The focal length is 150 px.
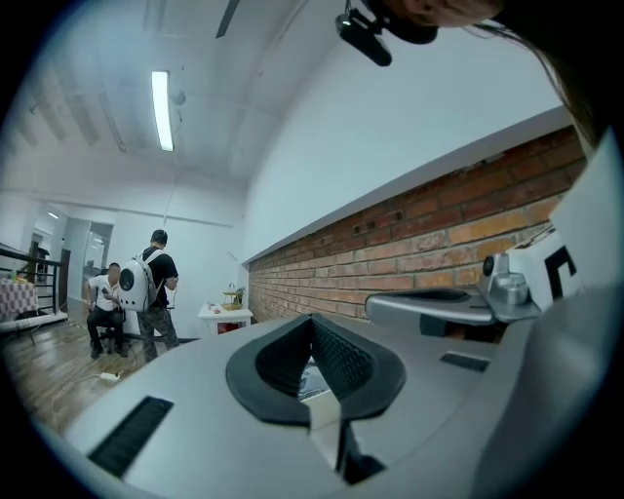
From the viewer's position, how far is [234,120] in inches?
58.95

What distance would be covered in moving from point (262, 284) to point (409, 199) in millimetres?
1702

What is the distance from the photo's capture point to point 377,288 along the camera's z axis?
0.518 metres

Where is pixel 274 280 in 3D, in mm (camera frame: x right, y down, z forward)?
(-357, 336, 1411)

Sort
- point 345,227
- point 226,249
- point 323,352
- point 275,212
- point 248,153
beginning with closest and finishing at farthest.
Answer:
point 323,352
point 345,227
point 275,212
point 248,153
point 226,249

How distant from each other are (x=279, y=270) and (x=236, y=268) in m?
1.614

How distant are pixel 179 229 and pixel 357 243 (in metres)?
2.841

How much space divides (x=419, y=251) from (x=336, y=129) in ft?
2.141

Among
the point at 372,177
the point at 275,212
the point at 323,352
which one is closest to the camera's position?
the point at 323,352

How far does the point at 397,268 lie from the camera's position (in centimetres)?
46.6

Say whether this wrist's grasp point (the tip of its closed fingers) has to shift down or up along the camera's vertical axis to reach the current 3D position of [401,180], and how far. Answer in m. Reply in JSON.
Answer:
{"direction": "up", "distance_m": 0.243}

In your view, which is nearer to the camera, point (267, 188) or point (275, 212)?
point (275, 212)

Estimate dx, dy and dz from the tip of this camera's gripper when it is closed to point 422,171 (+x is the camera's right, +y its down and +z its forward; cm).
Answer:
(29.1, -25.5, 20.1)

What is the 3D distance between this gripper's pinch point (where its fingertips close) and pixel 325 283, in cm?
68.9

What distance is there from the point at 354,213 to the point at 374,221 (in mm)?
123

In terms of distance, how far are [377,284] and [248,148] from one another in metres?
2.616

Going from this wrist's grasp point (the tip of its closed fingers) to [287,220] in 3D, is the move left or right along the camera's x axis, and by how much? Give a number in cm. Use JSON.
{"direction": "left", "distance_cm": 16.0}

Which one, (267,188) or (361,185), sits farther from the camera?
(267,188)

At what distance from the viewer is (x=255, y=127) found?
5.402 feet

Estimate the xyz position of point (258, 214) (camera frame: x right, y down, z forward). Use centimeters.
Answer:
(-61.1, -37.3, 166.4)

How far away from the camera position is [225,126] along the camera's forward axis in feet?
5.140

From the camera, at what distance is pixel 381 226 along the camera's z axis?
21.15 inches

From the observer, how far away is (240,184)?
2821 millimetres

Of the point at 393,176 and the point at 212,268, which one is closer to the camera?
the point at 393,176

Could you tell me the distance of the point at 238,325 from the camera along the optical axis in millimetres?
1887

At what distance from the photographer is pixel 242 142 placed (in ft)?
6.203

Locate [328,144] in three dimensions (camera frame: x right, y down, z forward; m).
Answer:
(0.087, -0.507, 0.643)
